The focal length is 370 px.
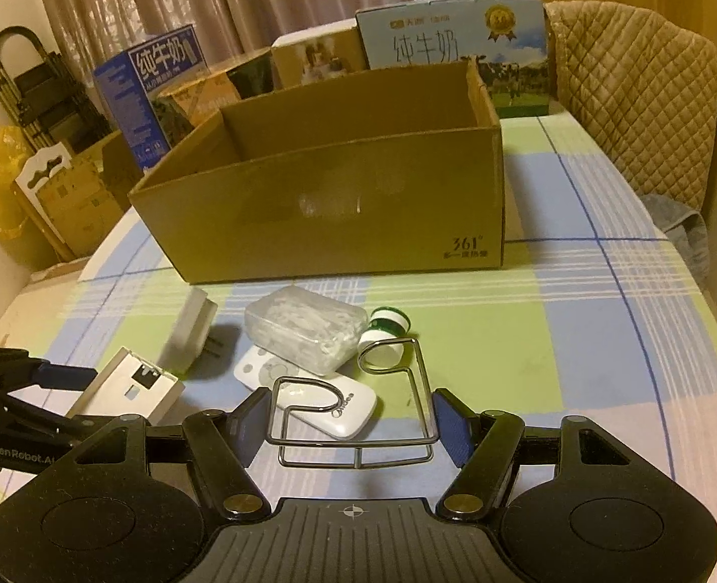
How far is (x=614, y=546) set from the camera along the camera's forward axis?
0.038m

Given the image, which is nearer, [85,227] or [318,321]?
[318,321]

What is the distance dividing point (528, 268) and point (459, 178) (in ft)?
0.358

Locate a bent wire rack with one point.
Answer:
(353, 410)

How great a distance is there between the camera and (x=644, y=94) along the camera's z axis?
0.482 m

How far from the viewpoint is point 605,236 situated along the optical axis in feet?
1.000

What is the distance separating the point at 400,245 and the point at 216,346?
18.5 cm

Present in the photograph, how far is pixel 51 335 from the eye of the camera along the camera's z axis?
1.334ft

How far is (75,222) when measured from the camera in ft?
3.621

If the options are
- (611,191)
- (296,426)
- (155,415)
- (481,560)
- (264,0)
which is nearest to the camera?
(481,560)

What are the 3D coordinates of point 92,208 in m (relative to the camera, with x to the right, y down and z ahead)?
(-0.943, -0.304, 1.067)

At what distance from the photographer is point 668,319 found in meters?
0.226

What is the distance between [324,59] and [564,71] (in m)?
0.412

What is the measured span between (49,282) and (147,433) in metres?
1.624

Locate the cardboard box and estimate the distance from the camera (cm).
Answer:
(333, 193), 27.7 cm

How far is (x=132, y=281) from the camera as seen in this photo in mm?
440

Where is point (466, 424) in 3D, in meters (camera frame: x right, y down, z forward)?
(0.030, 0.036, 0.096)

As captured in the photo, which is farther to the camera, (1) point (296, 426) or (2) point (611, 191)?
(2) point (611, 191)

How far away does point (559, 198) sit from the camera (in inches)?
14.05
